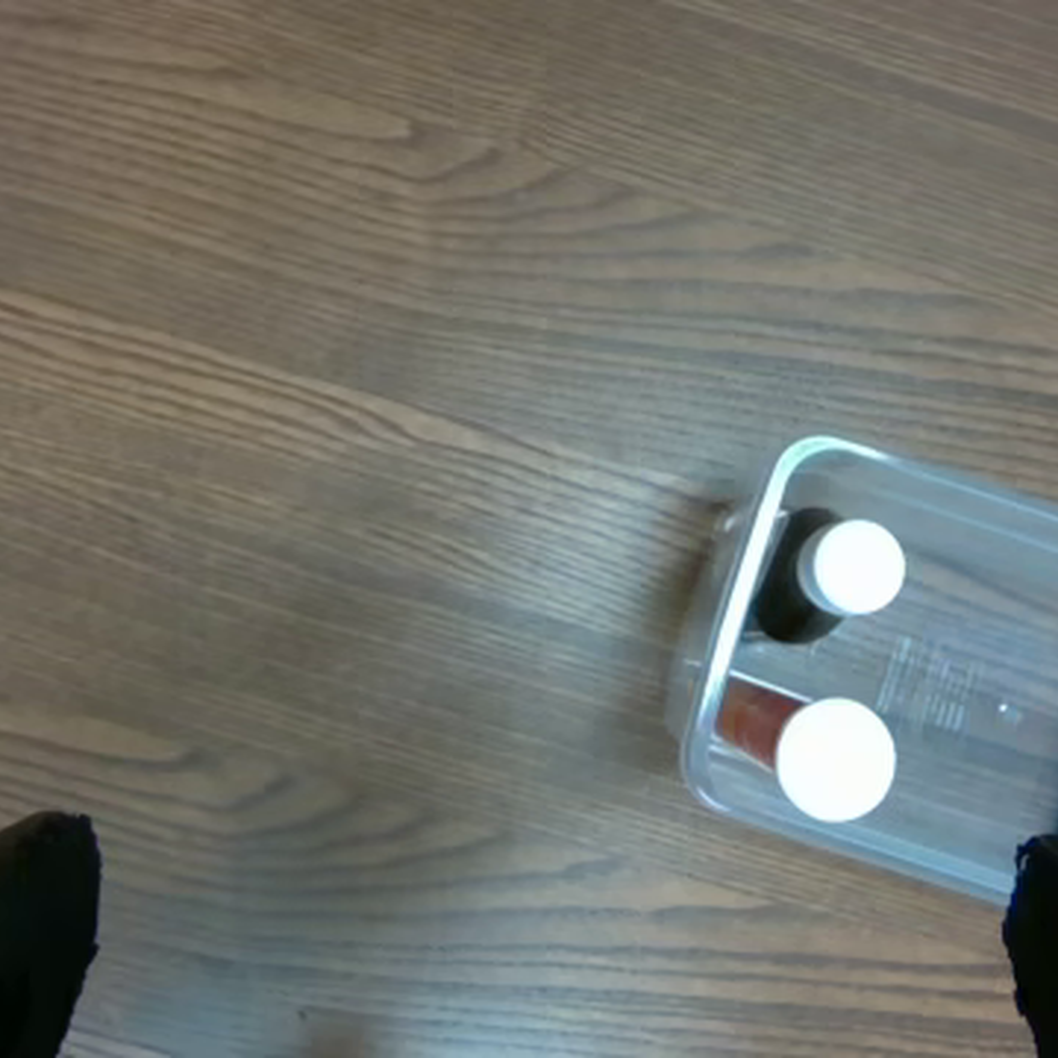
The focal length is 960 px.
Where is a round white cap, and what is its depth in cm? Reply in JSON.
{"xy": [836, 753], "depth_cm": 27.2}
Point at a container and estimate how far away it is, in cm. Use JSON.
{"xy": [974, 659], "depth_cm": 42.3}
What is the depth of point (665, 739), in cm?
40.9
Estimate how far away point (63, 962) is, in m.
0.090
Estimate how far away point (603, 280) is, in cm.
42.0
